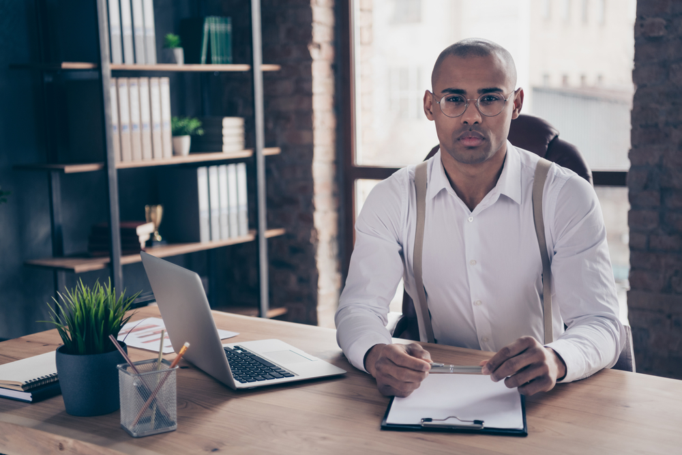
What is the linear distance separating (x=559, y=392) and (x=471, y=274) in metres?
0.46

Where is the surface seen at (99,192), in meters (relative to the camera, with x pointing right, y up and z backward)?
(-1.06, 0.15, -2.90)

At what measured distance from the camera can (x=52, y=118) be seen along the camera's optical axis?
8.56 feet

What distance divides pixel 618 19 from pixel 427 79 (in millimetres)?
921

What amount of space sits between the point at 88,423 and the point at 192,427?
169mm

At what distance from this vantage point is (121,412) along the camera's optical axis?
1.03m

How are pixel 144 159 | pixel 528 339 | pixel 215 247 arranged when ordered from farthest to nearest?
pixel 215 247, pixel 144 159, pixel 528 339

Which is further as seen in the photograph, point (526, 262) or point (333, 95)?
point (333, 95)

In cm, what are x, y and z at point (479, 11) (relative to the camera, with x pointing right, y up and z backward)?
(64, 100, -308)

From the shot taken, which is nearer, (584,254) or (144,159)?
(584,254)

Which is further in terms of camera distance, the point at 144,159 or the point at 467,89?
the point at 144,159

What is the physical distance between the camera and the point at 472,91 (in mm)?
1551

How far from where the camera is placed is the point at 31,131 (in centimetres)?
260

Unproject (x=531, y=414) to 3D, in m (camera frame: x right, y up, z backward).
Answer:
(0.30, -0.30, -1.05)

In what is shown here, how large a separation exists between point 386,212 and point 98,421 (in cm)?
83

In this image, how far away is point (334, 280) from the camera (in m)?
3.48

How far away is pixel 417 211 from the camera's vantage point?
5.33ft

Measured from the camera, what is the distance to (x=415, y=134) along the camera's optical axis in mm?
3301

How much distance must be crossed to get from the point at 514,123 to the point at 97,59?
1.52 meters

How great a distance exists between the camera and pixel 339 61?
133 inches

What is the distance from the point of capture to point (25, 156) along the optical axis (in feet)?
8.50

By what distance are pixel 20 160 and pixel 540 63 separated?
2218 mm

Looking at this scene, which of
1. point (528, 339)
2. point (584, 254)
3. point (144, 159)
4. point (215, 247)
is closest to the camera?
point (528, 339)
